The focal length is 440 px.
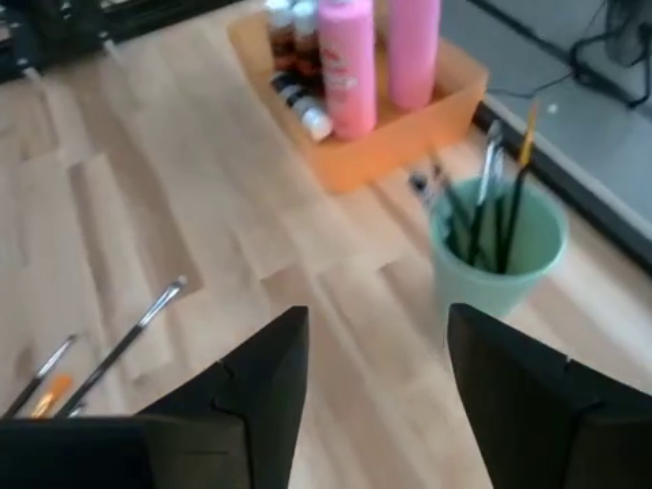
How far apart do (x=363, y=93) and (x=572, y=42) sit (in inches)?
75.53

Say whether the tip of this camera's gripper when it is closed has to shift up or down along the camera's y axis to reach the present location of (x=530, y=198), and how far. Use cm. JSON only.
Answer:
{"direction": "up", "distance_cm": 4.8}

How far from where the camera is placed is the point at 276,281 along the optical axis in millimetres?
386

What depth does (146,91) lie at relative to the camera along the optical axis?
56.3cm

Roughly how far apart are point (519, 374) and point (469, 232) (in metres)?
0.242

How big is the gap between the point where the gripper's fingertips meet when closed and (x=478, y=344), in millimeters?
28

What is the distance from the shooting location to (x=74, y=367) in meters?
0.360

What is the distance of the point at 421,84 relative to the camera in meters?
0.460

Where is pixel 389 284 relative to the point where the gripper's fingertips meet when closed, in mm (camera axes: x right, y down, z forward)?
(39, 16, 265)

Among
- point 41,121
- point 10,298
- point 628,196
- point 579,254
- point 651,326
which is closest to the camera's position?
point 651,326

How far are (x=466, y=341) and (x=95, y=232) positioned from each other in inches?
16.99

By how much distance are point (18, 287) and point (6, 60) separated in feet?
1.218

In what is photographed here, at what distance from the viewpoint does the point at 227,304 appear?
0.378 metres

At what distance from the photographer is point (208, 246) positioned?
1.358ft

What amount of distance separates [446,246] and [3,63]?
2.107 feet

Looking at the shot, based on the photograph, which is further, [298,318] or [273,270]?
[273,270]

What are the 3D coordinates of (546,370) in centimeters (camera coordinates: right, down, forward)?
(3.5, 2.0, 6.8)

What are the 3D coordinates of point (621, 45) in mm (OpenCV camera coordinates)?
(1100, -741, 1573)

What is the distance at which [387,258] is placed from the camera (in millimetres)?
387

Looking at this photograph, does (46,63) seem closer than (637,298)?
No

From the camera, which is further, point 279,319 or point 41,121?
point 41,121

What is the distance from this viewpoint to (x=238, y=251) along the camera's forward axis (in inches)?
16.05

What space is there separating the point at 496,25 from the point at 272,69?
6.169ft

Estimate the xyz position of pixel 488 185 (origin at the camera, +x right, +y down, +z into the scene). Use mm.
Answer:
(107, -39, 285)

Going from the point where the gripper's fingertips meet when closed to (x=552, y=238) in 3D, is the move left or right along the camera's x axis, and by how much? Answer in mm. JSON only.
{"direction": "right", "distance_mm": 124}

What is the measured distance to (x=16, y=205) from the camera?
470mm

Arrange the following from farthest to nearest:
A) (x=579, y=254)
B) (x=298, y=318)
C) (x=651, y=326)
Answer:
(x=579, y=254)
(x=651, y=326)
(x=298, y=318)
